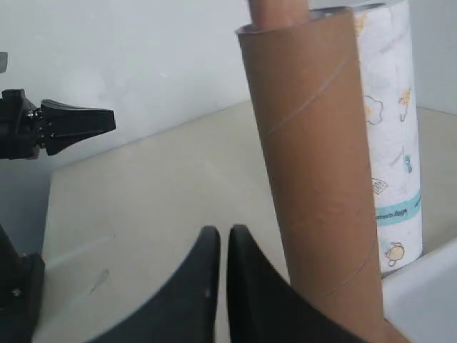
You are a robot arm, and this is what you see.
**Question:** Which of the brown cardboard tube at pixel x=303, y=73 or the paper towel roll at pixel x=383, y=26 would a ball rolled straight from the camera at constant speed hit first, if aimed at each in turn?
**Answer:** The brown cardboard tube.

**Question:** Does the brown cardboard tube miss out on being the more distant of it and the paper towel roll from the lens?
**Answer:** Yes.

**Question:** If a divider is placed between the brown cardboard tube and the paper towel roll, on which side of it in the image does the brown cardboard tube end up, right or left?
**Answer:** Left.

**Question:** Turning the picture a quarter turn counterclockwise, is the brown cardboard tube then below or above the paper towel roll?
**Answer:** Below.

